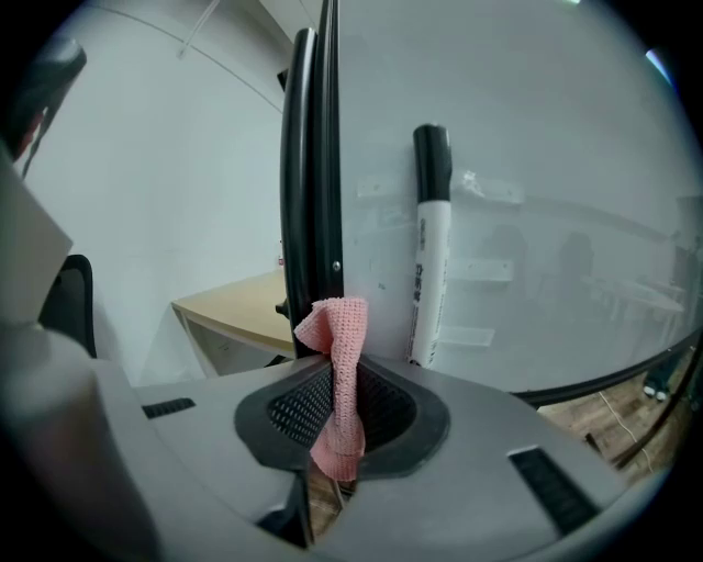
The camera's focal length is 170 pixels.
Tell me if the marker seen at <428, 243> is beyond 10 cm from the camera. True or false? False.
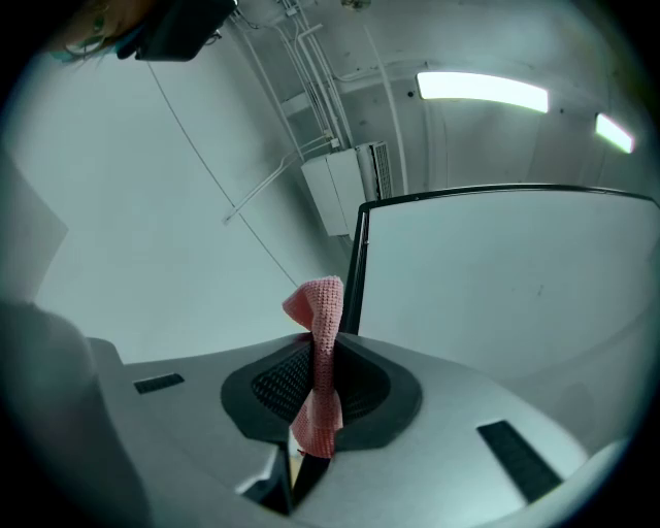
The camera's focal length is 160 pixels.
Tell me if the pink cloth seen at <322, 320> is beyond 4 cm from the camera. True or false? True.
